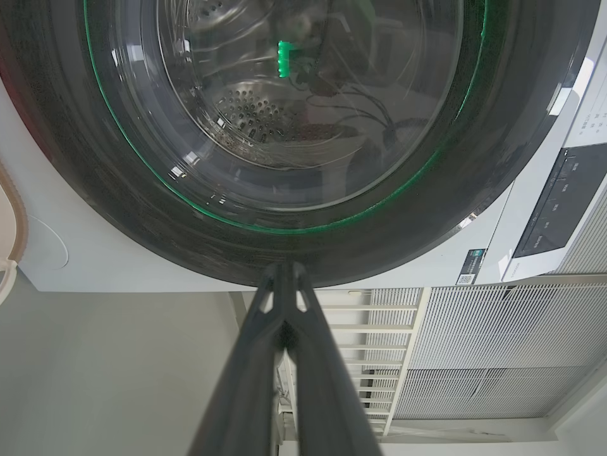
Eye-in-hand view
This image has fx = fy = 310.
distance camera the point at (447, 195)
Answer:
The point at (447, 195) sits about 32 cm away.
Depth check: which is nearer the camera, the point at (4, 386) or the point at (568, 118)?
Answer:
Closer: the point at (568, 118)
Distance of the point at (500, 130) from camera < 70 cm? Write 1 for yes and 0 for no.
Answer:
1
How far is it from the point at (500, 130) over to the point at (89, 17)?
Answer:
The distance is about 37 cm.
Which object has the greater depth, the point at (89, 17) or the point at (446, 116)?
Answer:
The point at (446, 116), I'd say.
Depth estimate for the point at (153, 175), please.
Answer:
31 cm, roughly.
